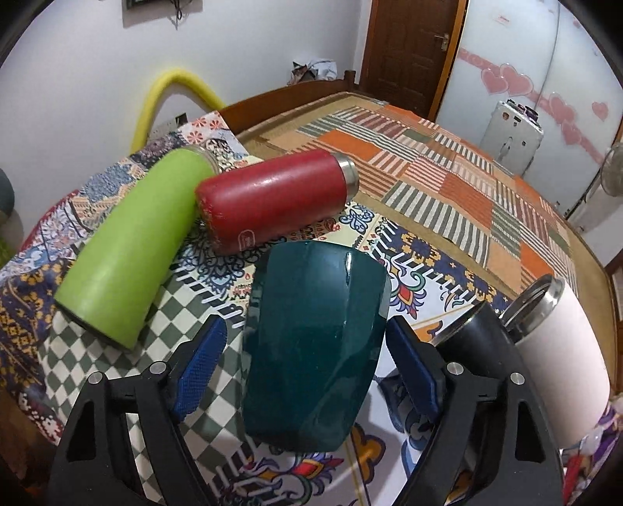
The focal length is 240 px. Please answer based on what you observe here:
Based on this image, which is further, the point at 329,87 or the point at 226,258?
the point at 329,87

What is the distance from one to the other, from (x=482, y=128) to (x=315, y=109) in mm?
1443

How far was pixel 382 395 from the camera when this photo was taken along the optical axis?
0.129 metres

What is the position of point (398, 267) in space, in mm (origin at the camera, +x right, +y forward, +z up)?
(78, 190, -8)

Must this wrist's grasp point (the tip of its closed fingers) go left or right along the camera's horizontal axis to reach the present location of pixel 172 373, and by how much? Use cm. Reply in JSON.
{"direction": "left", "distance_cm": 4.9}

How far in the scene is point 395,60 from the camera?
169.4 centimetres

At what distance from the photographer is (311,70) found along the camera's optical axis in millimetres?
1334

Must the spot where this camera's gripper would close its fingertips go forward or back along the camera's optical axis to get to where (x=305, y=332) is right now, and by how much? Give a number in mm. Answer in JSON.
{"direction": "back", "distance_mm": 42}

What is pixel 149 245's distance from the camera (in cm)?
13.1

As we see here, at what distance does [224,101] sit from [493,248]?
1475mm

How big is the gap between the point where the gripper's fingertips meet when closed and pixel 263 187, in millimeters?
94

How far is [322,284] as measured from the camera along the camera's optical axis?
3.69 inches

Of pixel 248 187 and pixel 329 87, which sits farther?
pixel 329 87

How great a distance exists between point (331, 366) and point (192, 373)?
53 mm

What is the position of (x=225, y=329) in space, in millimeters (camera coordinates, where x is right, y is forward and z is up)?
(-39, 110, -35)

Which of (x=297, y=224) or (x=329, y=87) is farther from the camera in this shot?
(x=329, y=87)

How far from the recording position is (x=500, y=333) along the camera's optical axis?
0.088 meters

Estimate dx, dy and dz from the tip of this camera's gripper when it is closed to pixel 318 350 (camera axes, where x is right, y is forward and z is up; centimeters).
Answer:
(0.4, -4.4, 0.2)

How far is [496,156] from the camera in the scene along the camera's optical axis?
42.32 inches

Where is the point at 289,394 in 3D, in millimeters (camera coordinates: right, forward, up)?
(-6, 81, -52)

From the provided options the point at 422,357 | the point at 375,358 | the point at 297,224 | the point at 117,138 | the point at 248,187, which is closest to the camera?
the point at 422,357

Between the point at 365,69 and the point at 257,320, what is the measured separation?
2.865 meters

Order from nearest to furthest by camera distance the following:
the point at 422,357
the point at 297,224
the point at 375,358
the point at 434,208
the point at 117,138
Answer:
1. the point at 422,357
2. the point at 375,358
3. the point at 297,224
4. the point at 434,208
5. the point at 117,138

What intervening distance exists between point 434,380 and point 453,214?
57.2 centimetres

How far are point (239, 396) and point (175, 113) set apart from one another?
4.323 feet

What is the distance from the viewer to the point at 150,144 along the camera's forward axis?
0.443 m

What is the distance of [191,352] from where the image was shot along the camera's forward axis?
0.269ft
